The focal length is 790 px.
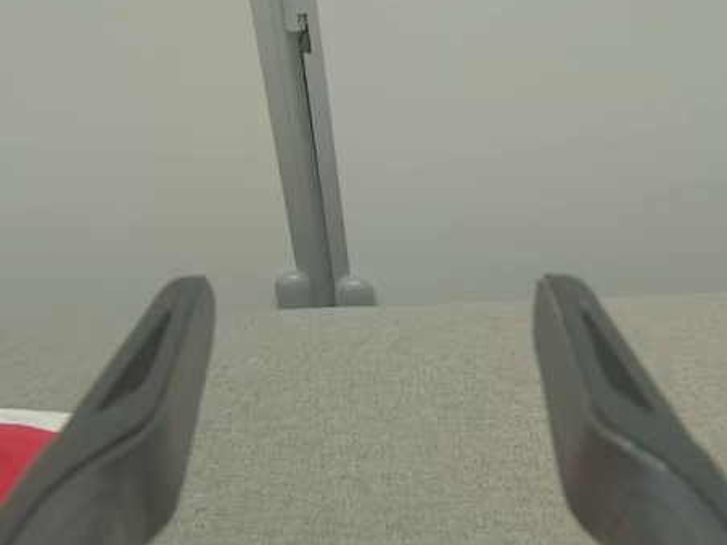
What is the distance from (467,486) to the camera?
0.33 metres

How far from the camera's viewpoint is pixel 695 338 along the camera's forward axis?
0.43 metres

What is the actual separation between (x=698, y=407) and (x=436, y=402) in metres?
0.12

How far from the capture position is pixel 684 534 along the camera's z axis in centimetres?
7.3

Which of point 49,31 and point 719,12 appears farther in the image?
point 49,31

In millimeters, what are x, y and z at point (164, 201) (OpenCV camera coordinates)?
(-205, -73, 812)

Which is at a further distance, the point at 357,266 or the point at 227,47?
the point at 357,266

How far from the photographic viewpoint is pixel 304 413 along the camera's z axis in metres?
0.39

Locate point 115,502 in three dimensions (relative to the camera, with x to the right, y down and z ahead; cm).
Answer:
(-2.4, 2.2, 7.7)

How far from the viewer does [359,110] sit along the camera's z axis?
0.73 m

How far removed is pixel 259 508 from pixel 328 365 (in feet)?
0.38

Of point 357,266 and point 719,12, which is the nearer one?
point 719,12

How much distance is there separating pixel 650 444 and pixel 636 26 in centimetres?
65.1

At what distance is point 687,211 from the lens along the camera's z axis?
729 mm

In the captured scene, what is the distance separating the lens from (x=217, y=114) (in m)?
0.76

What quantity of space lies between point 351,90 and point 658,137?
278mm

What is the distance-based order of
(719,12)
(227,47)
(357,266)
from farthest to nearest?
(357,266) > (227,47) > (719,12)

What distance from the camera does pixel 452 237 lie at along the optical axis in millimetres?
775

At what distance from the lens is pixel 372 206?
772 millimetres

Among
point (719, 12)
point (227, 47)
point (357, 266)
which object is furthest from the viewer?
point (357, 266)

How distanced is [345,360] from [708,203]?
445mm

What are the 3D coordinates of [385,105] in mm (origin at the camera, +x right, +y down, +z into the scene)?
(19, -154, 721)

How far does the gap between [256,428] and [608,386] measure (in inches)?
12.21
